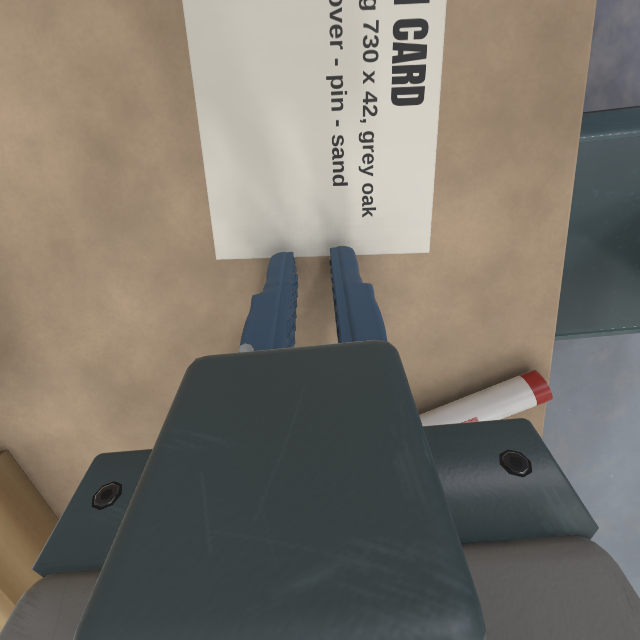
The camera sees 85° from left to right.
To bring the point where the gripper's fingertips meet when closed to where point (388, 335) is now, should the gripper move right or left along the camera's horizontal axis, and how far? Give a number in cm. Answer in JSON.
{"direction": "right", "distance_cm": 4.0}

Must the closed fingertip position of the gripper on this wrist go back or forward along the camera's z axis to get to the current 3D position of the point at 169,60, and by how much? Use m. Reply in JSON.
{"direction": "back", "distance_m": 0.020}

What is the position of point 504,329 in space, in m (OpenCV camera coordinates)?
(0.097, 0.005, 0.184)

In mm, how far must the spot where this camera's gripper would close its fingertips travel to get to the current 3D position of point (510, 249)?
96

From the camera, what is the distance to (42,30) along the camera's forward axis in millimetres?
144

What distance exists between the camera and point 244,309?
18.2 cm

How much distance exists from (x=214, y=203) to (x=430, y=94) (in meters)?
0.11

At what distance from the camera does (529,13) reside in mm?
140

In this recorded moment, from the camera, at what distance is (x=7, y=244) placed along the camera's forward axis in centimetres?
17.2

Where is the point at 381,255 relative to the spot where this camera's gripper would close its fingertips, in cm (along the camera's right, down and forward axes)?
(3.3, -0.6, 0.6)

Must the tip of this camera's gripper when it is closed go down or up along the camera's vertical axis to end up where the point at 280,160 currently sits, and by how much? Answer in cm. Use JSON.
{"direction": "up", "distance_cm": 4.6}

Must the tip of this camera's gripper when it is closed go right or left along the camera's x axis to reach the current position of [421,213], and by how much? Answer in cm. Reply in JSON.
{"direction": "right", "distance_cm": 5.1}

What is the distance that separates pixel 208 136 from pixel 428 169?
100 millimetres

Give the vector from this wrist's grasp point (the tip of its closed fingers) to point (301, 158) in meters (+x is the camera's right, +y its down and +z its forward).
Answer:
(-0.005, -0.047, -0.009)

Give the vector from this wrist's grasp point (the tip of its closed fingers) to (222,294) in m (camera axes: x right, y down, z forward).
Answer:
(-0.047, 0.013, 0.013)

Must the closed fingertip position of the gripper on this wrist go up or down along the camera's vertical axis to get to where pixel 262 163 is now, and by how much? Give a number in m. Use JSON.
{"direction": "up", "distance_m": 0.045}

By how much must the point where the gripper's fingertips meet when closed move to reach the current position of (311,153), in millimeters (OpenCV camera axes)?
(-1, -49, -10)

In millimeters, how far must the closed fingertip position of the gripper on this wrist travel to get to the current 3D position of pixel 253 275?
32

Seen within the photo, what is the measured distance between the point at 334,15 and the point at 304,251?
3.73 inches

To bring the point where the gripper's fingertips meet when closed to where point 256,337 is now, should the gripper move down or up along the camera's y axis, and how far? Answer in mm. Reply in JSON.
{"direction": "down", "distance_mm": 31}
